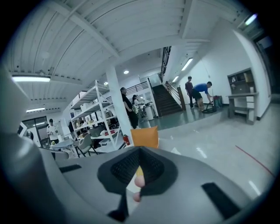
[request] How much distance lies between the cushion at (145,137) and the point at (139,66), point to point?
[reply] 7.52 m.
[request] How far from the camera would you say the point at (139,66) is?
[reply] 6.19 m.
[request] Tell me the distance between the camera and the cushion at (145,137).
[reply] 0.84 m.
